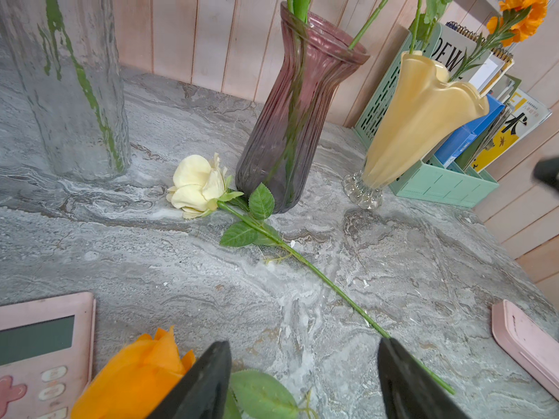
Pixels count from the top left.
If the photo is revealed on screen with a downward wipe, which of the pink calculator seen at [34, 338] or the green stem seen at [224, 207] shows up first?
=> the green stem
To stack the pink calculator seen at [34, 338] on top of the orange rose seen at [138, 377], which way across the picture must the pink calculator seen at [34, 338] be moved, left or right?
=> right
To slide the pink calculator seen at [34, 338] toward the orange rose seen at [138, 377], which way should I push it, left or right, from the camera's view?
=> right
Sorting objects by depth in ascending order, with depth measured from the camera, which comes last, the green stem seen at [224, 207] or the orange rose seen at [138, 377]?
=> the green stem
